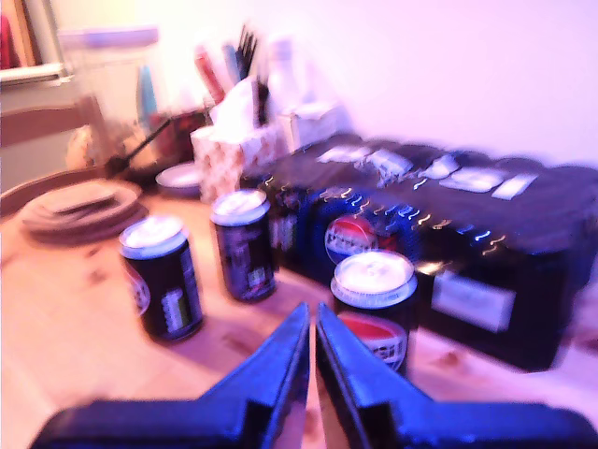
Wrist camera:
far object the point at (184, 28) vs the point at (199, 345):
point at (184, 28)
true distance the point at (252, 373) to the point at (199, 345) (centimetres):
36
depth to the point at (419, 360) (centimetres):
39
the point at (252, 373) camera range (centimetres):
9
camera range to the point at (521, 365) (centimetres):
37
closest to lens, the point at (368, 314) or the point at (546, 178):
point at (368, 314)
